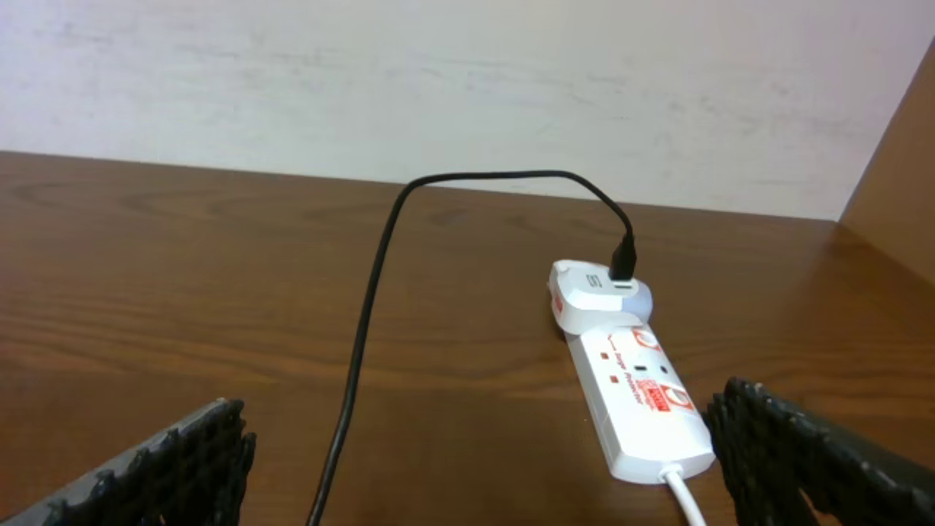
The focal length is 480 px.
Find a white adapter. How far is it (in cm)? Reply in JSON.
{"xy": [653, 436], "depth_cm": 27.2}
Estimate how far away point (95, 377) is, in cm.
30.3
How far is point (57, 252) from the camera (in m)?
0.417
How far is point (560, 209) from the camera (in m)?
0.593
